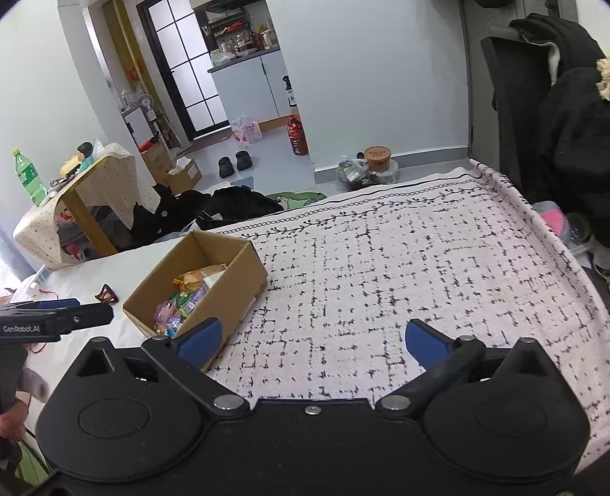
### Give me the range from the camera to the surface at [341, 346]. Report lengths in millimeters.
368 mm

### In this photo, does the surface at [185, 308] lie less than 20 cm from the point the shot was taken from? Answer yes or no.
no

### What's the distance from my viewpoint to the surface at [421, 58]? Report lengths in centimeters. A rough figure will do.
110 cm

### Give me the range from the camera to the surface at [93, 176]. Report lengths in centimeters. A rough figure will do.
103 cm

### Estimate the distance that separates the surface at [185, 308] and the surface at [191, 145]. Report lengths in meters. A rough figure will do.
3.09 m

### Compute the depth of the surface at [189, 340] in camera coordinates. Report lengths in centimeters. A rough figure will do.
10 cm

